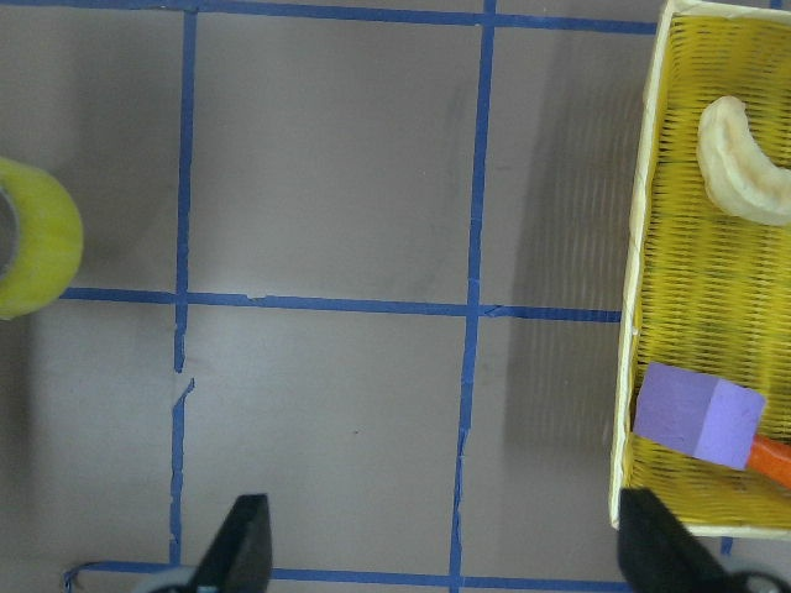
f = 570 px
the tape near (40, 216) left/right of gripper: left
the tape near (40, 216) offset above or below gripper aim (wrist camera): up by 8.8 centimetres
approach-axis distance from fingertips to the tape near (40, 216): 21.6 centimetres
